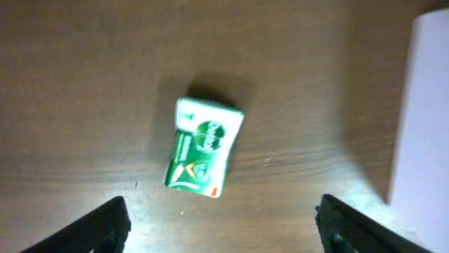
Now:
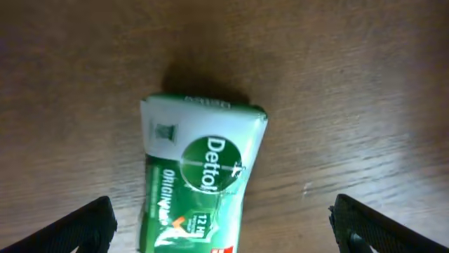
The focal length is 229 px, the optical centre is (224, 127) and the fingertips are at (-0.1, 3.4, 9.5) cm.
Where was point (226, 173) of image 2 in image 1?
[218, 141]
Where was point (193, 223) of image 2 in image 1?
[198, 168]
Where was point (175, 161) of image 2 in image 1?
[192, 132]
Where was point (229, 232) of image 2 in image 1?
[217, 177]
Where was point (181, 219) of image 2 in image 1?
[191, 165]
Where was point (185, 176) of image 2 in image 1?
[196, 140]
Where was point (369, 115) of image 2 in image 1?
[306, 120]
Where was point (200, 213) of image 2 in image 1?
[202, 162]
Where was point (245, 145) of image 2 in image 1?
[229, 127]
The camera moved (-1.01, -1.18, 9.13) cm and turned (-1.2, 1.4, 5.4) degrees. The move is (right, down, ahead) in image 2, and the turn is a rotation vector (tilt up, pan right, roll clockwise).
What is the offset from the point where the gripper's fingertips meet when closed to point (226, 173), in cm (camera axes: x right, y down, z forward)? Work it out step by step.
Same point in image 1: (218, 141)
Lens distortion: small
Without the rotation = (218, 141) rotated by (1.2, -1.4, -5.4) degrees = (214, 137)
Parallax in y = 137 - 173 = -36 px
Pixels from centre = 137 - 127 = 10 px
Depth = (focal length * move down - pixels from centre * move ahead) / parallax = (229 * (-1.18) - 10 * 9.13) / (-36) = (-270.22 - 91.3) / (-36) = -361.52 / (-36) = 10.0 cm
Right of the camera = (x - centre x) * depth / focal length = (226 - 224) * 10.0 / 229 = 0.1 cm
Down from the camera = (y - centre y) * depth / focal length = (173 - 127) * 10.0 / 229 = 2.0 cm
From the fingertips = (right, down, depth) - fingertips = (0.1, 2.0, 10.0) - (-0.1, 3.4, 9.5) = (0.2, -1.4, 0.5) cm
Between the fingers? maybe
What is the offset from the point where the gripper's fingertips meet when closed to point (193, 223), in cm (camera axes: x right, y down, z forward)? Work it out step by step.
Same point in image 1: (198, 168)
Lens distortion: small
Without the rotation = (198, 168) rotated by (1.2, -1.4, -5.4) degrees = (196, 166)
Parallax in y = 166 - 223 = -57 px
Pixels from centre = 166 - 127 = 39 px
Depth = (focal length * move down - pixels from centre * move ahead) / parallax = (229 * (-1.18) - 39 * 9.13) / (-57) = (-270.22 - 356.07) / (-57) = -626.29 / (-57) = 11.0 cm
Right of the camera = (x - centre x) * depth / focal length = (193 - 224) * 11.0 / 229 = -1.5 cm
Down from the camera = (y - centre y) * depth / focal length = (223 - 127) * 11.0 / 229 = 4.6 cm
From the fingertips = (right, down, depth) - fingertips = (-1.5, 4.6, 11.0) - (-0.1, 3.4, 9.5) = (-1.4, 1.2, 1.5) cm
Between the fingers? no
